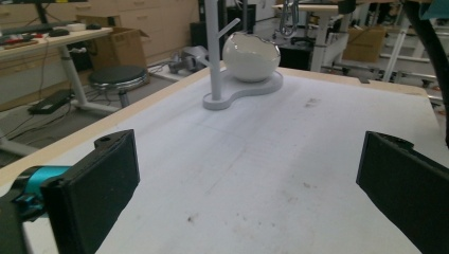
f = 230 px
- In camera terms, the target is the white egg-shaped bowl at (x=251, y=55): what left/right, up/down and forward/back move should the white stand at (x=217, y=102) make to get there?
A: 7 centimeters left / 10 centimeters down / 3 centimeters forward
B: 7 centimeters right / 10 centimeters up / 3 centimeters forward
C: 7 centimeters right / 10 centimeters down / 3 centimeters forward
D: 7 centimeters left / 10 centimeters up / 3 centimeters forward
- B
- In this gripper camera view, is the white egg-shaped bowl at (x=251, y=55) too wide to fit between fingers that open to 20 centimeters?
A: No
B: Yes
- A
